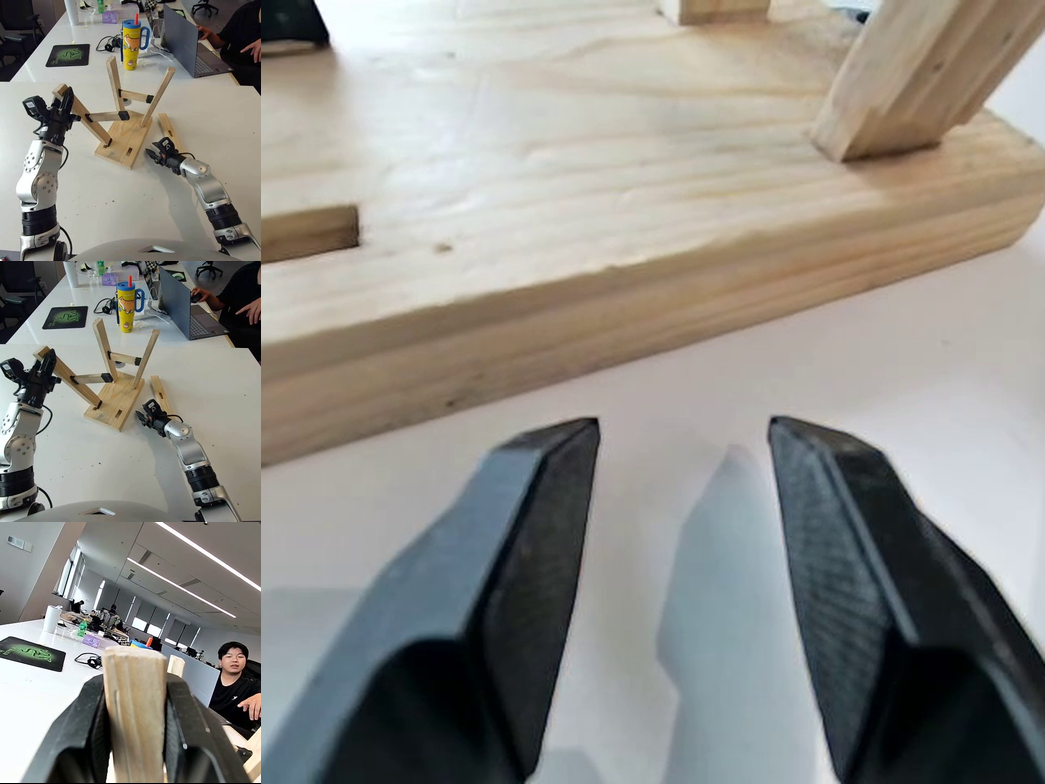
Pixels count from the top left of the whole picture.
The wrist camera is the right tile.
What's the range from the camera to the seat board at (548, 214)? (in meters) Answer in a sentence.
From where the picture was taken, the seat board at (548, 214) is about 0.105 m away.
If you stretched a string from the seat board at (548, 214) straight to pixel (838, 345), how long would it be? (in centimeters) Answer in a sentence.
The seat board at (548, 214) and pixel (838, 345) sit about 8.1 cm from each other.
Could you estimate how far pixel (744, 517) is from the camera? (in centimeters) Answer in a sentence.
From the viewpoint of this photo, pixel (744, 517) is 10.0 cm away.
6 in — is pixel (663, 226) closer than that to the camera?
yes
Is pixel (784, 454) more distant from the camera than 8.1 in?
no
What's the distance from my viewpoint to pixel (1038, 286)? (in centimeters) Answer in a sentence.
The camera is separated from pixel (1038, 286) by 15.6 cm.
